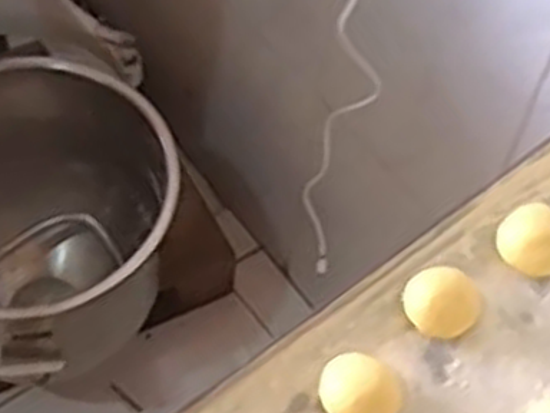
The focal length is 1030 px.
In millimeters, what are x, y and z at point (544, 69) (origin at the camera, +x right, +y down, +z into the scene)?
(215, -110, 851)

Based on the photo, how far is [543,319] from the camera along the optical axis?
0.67 meters

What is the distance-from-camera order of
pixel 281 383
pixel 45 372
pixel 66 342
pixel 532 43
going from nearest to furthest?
pixel 281 383, pixel 532 43, pixel 45 372, pixel 66 342

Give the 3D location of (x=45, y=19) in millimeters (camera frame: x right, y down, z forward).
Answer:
(-298, -243, 1322)

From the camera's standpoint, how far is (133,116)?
4.245ft

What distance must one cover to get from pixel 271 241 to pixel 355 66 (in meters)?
0.61

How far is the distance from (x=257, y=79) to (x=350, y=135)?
22.6 centimetres

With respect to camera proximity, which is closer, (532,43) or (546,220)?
(546,220)

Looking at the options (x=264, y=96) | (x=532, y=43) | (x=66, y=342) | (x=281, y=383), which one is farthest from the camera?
(x=264, y=96)

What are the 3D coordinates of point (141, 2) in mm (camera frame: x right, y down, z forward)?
(-226, -345, 1733)

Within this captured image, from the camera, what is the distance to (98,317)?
1.20 metres

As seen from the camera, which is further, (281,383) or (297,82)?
(297,82)

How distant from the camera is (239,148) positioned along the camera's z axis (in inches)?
56.79

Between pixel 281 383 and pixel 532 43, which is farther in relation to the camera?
pixel 532 43

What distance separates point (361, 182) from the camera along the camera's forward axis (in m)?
1.17

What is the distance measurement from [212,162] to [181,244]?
155 millimetres

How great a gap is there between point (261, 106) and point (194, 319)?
0.32 metres

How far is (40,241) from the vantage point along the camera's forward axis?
1.34m

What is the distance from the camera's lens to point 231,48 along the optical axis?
4.401 feet

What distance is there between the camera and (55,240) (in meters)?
1.34

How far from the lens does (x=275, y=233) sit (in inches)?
56.46

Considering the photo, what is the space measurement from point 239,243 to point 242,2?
0.42 meters

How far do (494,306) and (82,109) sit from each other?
28.48 inches
